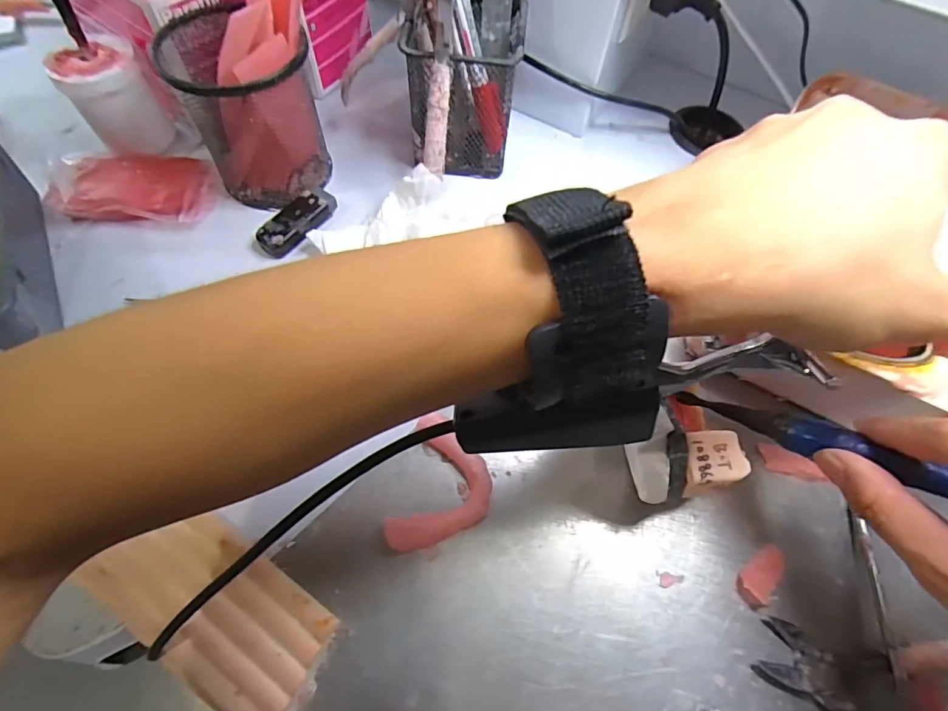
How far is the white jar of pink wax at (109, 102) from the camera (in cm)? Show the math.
Edge pixels: (90, 39), (159, 154)
Real size ~ 9.8 cm
Size in the image = sqrt((159 - 90)**2 + (154 - 39)**2) = 134 px
Focal length ~ 480 px
Depth = focal length * real size / size in the image = 480 * 9.8 / 134 = 35.1 cm
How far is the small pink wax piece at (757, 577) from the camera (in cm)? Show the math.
Edge pixels: (783, 556), (741, 598)
Real size ~ 3.1 cm
Size in the image = sqrt((783 - 741)**2 + (598 - 556)**2) = 59 px
Depth = focal length * real size / size in the image = 480 * 3.1 / 59 = 25.2 cm
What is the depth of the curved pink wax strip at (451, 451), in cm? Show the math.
Edge pixels: (442, 415), (396, 552)
Real size ~ 7.7 cm
Size in the image = sqrt((442 - 396)**2 + (552 - 415)**2) = 145 px
Depth = focal length * real size / size in the image = 480 * 7.7 / 145 = 25.5 cm
